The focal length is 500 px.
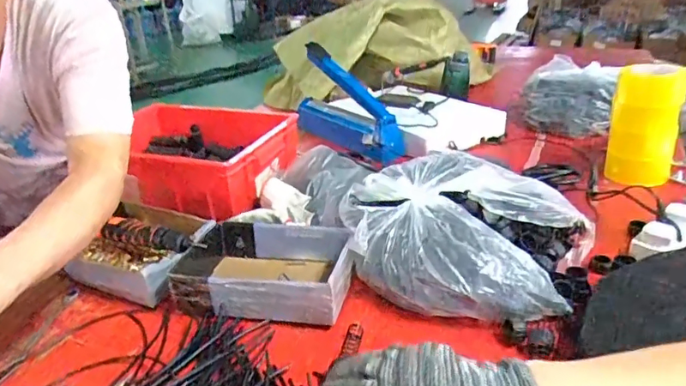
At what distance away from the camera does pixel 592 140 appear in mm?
1239

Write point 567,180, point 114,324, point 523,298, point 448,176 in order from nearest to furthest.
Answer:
point 523,298, point 114,324, point 448,176, point 567,180

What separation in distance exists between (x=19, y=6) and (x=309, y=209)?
54.0cm

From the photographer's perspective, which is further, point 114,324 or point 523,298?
point 114,324

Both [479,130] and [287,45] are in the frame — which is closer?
[479,130]

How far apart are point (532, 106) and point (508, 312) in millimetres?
793

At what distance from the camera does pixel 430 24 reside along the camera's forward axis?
5.125 ft

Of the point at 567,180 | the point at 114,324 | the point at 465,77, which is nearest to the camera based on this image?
the point at 114,324

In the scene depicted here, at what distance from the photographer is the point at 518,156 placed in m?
1.228

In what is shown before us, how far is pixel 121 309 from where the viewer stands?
0.770 metres

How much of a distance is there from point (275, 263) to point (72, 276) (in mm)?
331

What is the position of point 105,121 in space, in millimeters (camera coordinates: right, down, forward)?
(-348, -105, 737)

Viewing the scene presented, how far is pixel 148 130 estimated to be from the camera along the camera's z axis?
1.254 meters

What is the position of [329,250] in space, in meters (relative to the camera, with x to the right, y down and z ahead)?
(-0.022, 0.096, 0.834)

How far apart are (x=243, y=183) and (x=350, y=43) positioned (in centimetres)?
76.9

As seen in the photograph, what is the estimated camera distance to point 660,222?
77.4cm

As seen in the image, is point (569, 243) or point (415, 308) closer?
point (415, 308)

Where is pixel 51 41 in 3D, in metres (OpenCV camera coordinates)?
(-0.422, -0.218, 0.728)

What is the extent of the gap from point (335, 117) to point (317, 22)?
35.8cm

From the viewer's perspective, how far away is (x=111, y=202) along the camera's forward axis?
2.268ft

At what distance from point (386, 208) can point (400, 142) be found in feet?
1.463

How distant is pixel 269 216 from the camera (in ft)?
2.926

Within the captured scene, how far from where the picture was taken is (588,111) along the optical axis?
1219 mm
